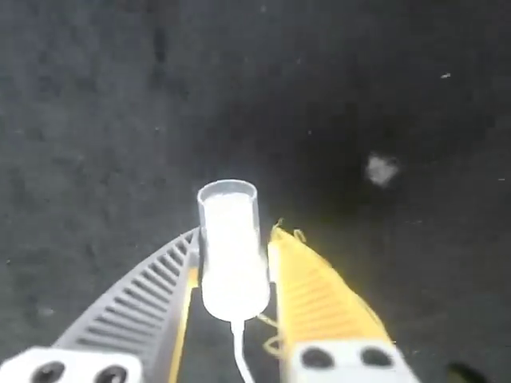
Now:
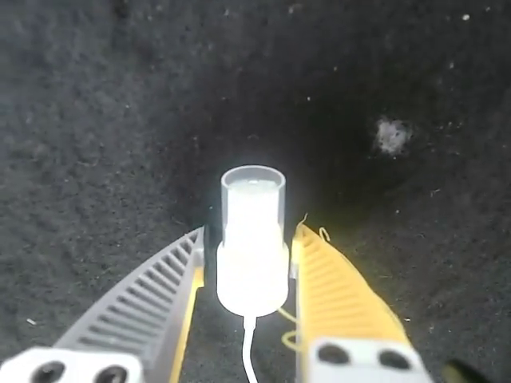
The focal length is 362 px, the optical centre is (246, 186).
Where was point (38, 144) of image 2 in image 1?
[80, 154]
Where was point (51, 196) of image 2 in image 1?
[84, 199]
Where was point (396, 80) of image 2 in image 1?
[385, 123]
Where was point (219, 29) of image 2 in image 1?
[239, 72]
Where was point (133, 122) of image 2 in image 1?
[161, 141]
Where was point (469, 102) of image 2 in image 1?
[449, 146]
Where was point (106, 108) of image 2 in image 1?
[140, 128]
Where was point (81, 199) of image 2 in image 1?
[109, 203]
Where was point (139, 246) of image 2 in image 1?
[153, 249]
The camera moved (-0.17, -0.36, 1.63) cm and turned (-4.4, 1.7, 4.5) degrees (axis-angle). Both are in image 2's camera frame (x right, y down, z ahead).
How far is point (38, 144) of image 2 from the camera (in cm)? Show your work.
Same point in image 1: (80, 154)
Lens distortion: small
Corrected for the turn = (80, 154) rotated by (4.4, -1.7, -4.5) degrees = (62, 139)
Disparity in x = 62 - 38 = 24 px
Pixels from centre = 62 - 246 = -184 px
Depth = (focal length * move right - pixels from centre * move ahead) / disparity = (362 * (-0.17) - (-184) * 1.63) / 24 = (-61.54 - (-299.92)) / 24 = 238.38 / 24 = 9.9 cm
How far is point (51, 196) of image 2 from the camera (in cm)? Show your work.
Same point in image 1: (84, 199)
Lens distortion: small
Corrected for the turn = (84, 199) rotated by (4.4, -1.7, -4.5) degrees = (72, 184)
Disparity in x = 72 - 51 = 21 px
Pixels from centre = 72 - 246 = -174 px
Depth = (focal length * move right - pixels from centre * move ahead) / disparity = (362 * (-0.17) - (-174) * 1.63) / 21 = (-61.54 - (-283.62)) / 21 = 222.08 / 21 = 10.6 cm
